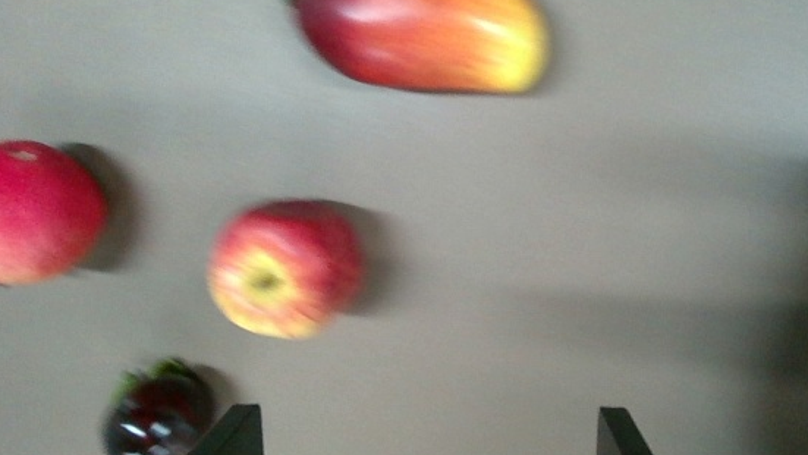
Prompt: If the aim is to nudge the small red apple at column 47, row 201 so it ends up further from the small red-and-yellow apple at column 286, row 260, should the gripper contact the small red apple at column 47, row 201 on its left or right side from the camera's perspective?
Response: right

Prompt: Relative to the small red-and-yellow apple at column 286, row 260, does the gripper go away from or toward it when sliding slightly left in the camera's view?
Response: toward

